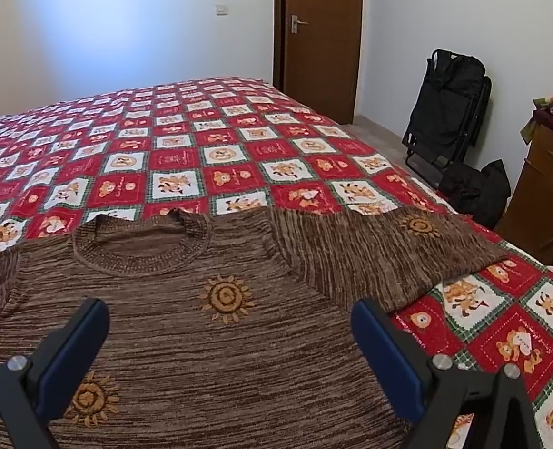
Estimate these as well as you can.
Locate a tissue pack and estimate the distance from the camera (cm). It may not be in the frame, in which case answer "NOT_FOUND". NOT_FOUND
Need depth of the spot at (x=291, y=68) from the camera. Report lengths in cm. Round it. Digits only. 222
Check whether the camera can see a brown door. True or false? True
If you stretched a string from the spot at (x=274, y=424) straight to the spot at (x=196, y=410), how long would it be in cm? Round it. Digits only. 6
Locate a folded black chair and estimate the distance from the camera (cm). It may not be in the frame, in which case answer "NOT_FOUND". (x=451, y=107), 154 centimeters
